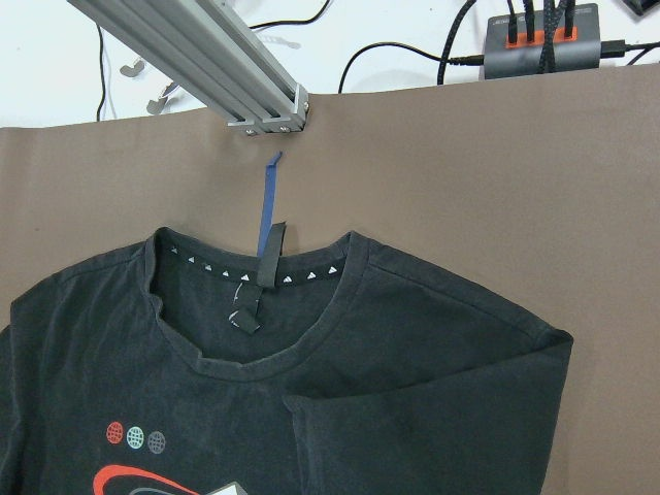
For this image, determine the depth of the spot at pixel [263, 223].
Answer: 40.3 cm
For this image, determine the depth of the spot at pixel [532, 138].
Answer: 33.4 cm
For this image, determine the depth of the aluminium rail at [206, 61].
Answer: 30.7 cm
